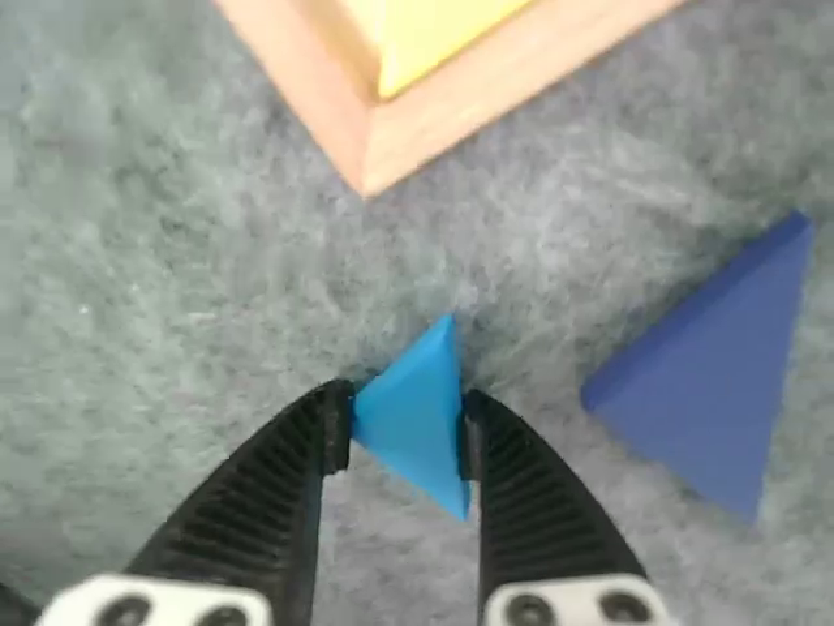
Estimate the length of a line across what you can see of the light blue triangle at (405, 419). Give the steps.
Physical size ~ 2.2 cm
Edges: (352, 423), (462, 416)
Apparent size = sqrt((462 - 352)**2 + (423 - 416)**2) = 110 px
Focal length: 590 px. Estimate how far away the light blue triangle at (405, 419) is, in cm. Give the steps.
Distance from the camera = focal length * physical size / apparent size = 590 * 2.2 / 110 = 11.8 cm
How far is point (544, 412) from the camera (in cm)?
12.8
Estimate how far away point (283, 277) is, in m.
0.116
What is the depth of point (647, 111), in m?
0.097
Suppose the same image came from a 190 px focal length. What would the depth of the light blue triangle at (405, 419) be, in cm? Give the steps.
Distance from the camera = focal length * physical size / apparent size = 190 * 2.2 / 110 = 3.8 cm
